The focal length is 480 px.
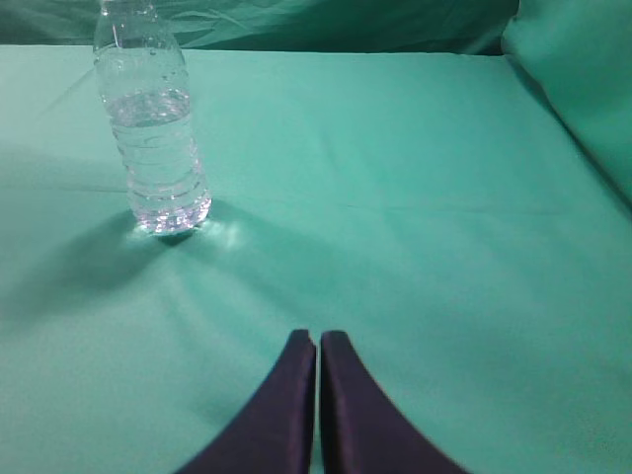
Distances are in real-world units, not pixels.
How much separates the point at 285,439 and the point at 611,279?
0.311 metres

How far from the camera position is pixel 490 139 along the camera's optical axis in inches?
18.15

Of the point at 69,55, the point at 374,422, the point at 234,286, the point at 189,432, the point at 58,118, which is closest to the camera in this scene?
the point at 374,422

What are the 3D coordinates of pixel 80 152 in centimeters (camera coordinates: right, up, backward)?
(-21.9, 6.2, -45.0)

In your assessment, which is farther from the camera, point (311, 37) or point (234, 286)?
point (311, 37)

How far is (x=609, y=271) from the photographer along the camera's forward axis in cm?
32.1

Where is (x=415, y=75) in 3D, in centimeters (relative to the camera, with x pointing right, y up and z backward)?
(11.7, 17.3, -58.4)

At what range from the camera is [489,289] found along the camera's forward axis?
30.9 centimetres

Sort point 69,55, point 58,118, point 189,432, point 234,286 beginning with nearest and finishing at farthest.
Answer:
point 189,432, point 234,286, point 58,118, point 69,55

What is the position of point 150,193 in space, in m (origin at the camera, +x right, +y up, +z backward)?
(-0.111, 0.017, -0.322)

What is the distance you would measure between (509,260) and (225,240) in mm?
198

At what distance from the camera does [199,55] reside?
649mm

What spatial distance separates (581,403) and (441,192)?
0.625ft

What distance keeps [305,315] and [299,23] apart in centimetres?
48.9

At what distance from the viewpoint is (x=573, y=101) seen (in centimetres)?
46.5

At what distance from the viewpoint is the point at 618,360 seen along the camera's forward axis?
266 mm

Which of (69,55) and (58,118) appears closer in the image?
(58,118)

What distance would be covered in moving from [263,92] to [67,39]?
14.19 inches

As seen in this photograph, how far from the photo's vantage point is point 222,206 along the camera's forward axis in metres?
0.384

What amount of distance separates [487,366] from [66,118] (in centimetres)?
46.7

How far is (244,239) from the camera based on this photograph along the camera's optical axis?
0.351 m

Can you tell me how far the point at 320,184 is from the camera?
407 mm
